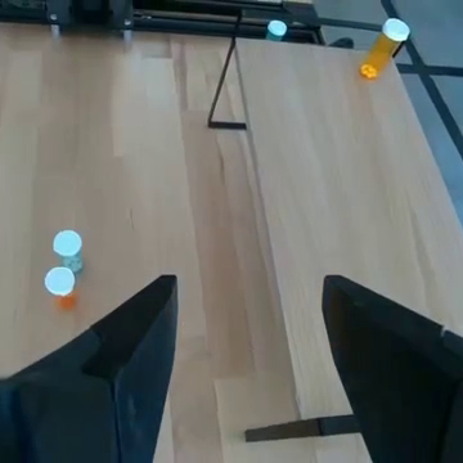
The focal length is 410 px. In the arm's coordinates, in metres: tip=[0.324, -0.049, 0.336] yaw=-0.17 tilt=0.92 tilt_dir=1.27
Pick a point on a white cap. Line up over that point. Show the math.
White cap: at (61, 275)
Going straight down, the gripper lands at: (153, 429)
Gap right in the picture ≈ -0.102 m
Gap up in the picture ≈ 0.125 m
Picture right, in the arm's axes = (cos(yaw), sin(yaw)) = (cos(-0.17), sin(-0.17)) = (0.986, -0.169)
Picture up, in the arm's axes = (-sin(yaw), cos(yaw)) = (0.169, 0.986)
Move = gap right × picture right + gap up × picture up = -0.102 × (0.986, -0.169) + 0.125 × (0.169, 0.986) = (-0.079, 0.140) m
Goal = tip + move = (0.324, -0.049) + (-0.079, 0.140) = (0.245, 0.091) m
Length of the move = √((-0.079)² + 0.140²) = 0.161 m
Lined up before moving (within 0.02 m)? 0.161 ≥ 0.02, so no
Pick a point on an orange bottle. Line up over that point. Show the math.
Orange bottle: at (392, 37)
Going straight down, the gripper lands at: (153, 429)
Gap right in the picture ≈ 0.208 m
Gap up in the picture ≈ 0.352 m
Picture right, in the arm's axes = (cos(yaw), sin(yaw)) = (cos(-0.17), sin(-0.17)) = (0.986, -0.169)
Picture up, in the arm's axes = (-sin(yaw), cos(yaw)) = (0.169, 0.986)
Move = gap right × picture right + gap up × picture up = 0.208 × (0.986, -0.169) + 0.352 × (0.169, 0.986) = (0.265, 0.312) m
Goal = tip + move = (0.324, -0.049) + (0.265, 0.312) = (0.589, 0.263) m
Length of the move = √(0.265² + 0.312²) = 0.409 m
Lined up before moving (within 0.02 m)? 0.409 ≥ 0.02, so no
